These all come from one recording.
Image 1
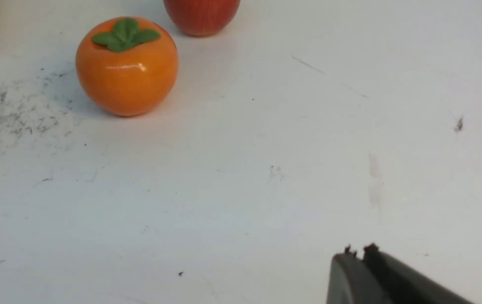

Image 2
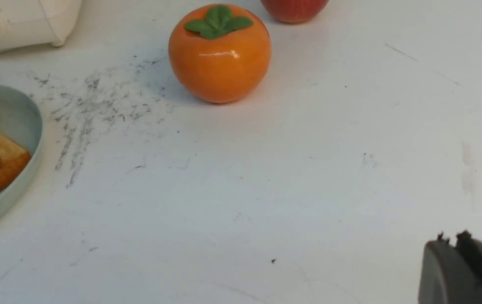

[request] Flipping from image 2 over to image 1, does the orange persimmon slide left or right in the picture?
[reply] left
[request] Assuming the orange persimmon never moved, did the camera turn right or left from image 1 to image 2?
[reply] left
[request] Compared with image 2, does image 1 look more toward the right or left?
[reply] right
